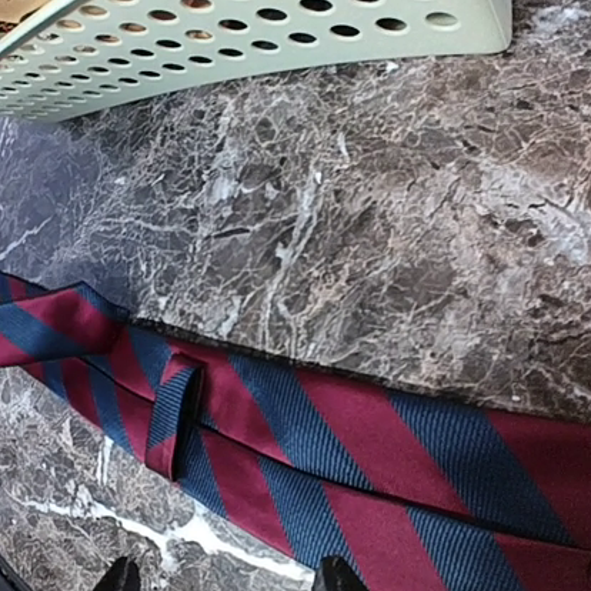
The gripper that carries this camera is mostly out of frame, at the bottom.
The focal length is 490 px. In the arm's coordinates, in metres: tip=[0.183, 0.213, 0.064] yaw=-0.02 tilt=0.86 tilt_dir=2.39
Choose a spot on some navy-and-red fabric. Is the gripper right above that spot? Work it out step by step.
Navy-and-red fabric: pixel (536, 534)
Spot straight below the gripper: (346, 520)
Offset right in the image ~ 0.055 m
Offset up in the image ~ 0.001 m
Image right, in the arm's axes = (cos(yaw), sin(yaw)) = (cos(-0.02), sin(-0.02)) = (1.000, -0.020)
Image up, in the arm's axes = (-sin(yaw), cos(yaw)) = (0.020, 1.000)
Move = offset right * image right + offset up * image up = 0.055 * (1.000, -0.020) + 0.001 * (0.020, 1.000) = (0.055, 0.000) m
New position = tip + move = (0.183, 0.213) + (0.055, 0.000) = (0.238, 0.213) m
Length of the move = sqrt(0.055**2 + 0.000**2) = 0.055 m
Lined up (within 0.02 m)? 0.055 >= 0.02, so no
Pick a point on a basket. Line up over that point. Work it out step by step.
Basket: pixel (102, 49)
Spot straight below the gripper: (346, 520)
Offset right in the image ~ -0.064 m
Offset up in the image ~ 0.159 m
Image right, in the arm's axes = (cos(yaw), sin(yaw)) = (cos(-0.02), sin(-0.02)) = (1.000, -0.020)
Image up, in the arm's axes = (-sin(yaw), cos(yaw)) = (0.020, 1.000)
Move = offset right * image right + offset up * image up = -0.064 * (1.000, -0.020) + 0.159 * (0.020, 1.000) = (-0.061, 0.160) m
New position = tip + move = (0.183, 0.213) + (-0.061, 0.160) = (0.122, 0.373) m
Length of the move = sqrt((-0.061)**2 + 0.160**2) = 0.171 m
Lined up before the move (within 0.02 m)? 0.171 >= 0.02, so no
